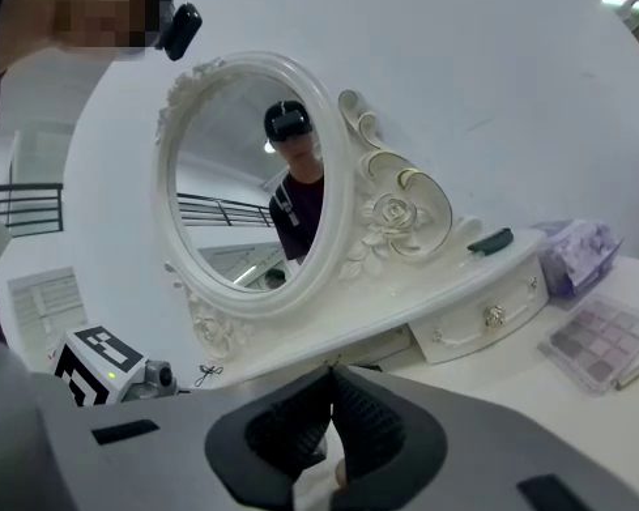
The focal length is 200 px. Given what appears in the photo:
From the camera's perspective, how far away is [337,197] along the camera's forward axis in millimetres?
321

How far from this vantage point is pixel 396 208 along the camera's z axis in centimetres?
28.9

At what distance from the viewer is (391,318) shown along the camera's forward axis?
199 millimetres

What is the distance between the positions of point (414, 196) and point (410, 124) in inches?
4.94

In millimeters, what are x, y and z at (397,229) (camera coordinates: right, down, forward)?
(121, -42, 291)

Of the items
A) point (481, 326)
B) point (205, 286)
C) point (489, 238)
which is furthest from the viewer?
point (205, 286)

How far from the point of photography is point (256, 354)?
0.399 meters

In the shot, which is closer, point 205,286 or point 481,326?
point 481,326

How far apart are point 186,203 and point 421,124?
393.3 cm

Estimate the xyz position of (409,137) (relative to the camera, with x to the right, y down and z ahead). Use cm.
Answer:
(14.4, -19.5, 28.0)

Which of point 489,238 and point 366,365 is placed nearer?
point 489,238

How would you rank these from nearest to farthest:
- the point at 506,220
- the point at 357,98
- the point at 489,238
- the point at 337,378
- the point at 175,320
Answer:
the point at 337,378, the point at 489,238, the point at 506,220, the point at 357,98, the point at 175,320

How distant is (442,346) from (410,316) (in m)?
0.062

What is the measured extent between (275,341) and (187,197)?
3860 mm

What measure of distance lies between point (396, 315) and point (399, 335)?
110 mm

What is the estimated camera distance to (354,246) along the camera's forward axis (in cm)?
33.2

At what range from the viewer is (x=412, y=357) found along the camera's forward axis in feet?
0.792

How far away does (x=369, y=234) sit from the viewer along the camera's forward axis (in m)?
0.320

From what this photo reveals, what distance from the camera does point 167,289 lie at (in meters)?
0.573

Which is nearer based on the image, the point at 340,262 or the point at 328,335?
the point at 328,335

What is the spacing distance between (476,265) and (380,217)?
0.162 meters

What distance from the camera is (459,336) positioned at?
17.9cm

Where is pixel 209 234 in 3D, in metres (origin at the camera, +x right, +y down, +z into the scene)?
(-1.957, -0.388, 3.301)
